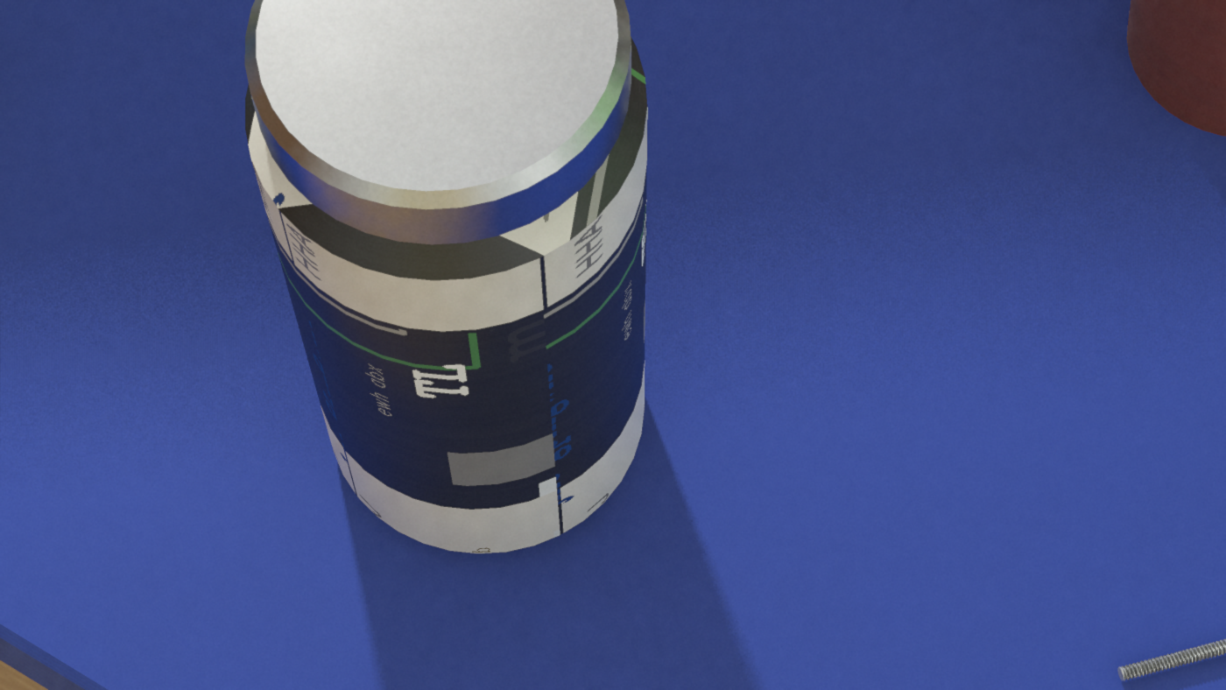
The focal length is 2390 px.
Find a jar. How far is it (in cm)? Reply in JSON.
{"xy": [461, 249], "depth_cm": 37.0}
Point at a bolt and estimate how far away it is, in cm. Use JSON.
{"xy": [1173, 660], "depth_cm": 46.9}
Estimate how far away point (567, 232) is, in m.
0.374
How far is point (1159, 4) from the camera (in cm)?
50.0
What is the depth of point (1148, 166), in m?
0.523
